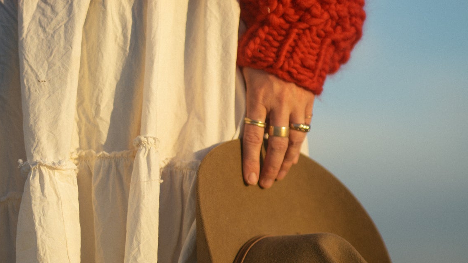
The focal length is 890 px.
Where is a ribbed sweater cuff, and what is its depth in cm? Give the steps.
Position in the image: (289, 53)
Edges: (239, 39), (338, 67)
Size in pixels = sqrt((338 - 239)**2 + (67 - 39)**2) = 103 px
Actual size ~ 9.6 cm
Distance = focal length * actual size / size in pixels = 890 * 9.6 / 103 = 83.0 cm
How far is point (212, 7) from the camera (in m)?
0.854
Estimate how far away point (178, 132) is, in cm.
84.2
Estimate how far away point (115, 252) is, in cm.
78.9
